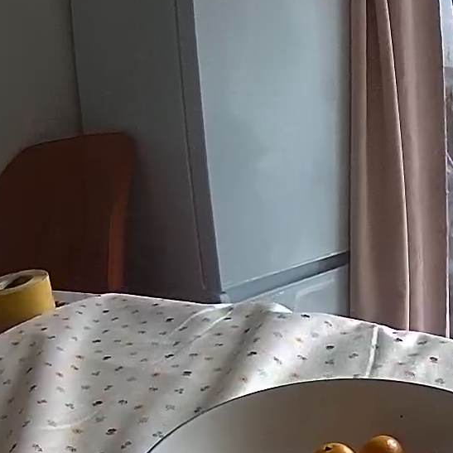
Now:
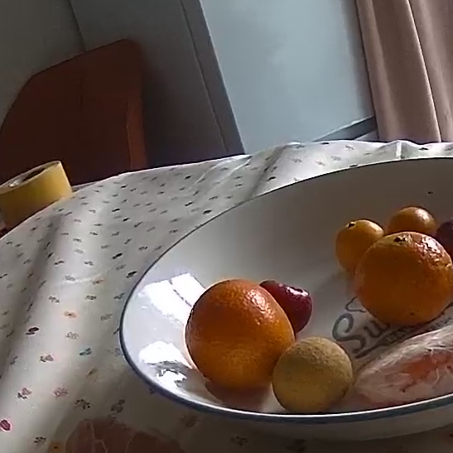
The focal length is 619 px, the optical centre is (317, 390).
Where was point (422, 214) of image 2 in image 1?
[392, 444]
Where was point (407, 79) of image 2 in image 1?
[387, 220]
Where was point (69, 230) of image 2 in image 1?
[52, 360]
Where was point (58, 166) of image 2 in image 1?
[44, 276]
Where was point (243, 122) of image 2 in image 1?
[223, 242]
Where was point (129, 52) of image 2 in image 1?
[125, 148]
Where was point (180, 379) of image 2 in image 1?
out of view
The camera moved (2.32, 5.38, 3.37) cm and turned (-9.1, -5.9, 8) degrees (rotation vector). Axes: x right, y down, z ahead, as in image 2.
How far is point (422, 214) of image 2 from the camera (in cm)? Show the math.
Same point in image 1: (392, 444)
Lens distortion: too large to triangulate
Depth by eye ≈ 28.3 cm
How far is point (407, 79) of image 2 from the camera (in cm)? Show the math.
Same point in image 1: (387, 220)
Lens distortion: too large to triangulate
Depth by eye ≈ 112.7 cm
